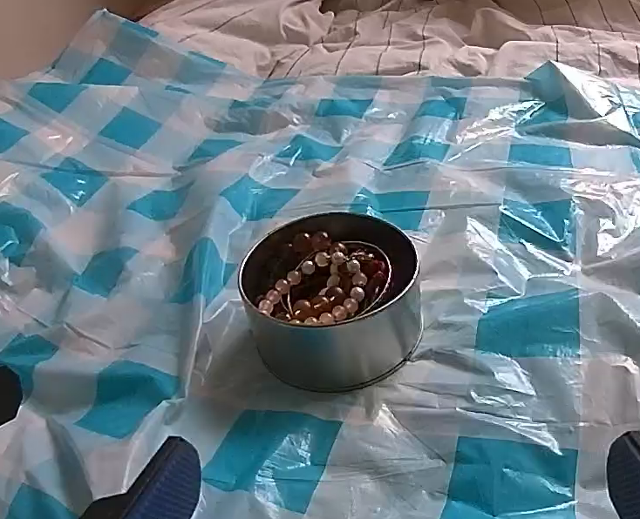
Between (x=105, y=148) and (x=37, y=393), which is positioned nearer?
(x=37, y=393)

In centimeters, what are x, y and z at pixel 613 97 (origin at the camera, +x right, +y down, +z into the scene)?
(31.0, -18.4, 50.0)

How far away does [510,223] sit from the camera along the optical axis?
0.361 meters

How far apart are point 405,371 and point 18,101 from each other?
53.3 centimetres

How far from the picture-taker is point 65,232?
1.450ft

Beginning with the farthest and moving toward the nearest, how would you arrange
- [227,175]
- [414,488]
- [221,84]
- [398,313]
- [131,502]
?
[221,84] → [227,175] → [398,313] → [414,488] → [131,502]

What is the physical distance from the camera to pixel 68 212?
468mm

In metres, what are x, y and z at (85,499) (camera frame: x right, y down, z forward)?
(-0.118, 0.112, 0.223)

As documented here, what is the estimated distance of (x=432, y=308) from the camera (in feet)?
1.011

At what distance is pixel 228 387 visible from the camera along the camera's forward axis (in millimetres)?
285

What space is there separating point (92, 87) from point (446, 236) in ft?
1.545

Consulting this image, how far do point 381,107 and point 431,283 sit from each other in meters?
0.323

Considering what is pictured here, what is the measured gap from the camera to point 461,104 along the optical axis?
55.8cm

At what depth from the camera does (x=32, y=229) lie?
0.413 meters

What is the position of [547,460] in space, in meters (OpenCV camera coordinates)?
(0.099, 0.089, 0.210)

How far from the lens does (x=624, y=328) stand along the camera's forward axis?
24.8cm

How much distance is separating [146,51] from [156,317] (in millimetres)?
480

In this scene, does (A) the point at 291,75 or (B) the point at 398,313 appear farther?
(A) the point at 291,75

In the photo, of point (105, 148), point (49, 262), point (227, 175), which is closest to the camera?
point (49, 262)

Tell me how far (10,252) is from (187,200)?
16.3 cm

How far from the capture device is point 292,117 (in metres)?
0.589

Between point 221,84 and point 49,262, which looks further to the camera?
point 221,84

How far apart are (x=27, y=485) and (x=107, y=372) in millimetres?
88
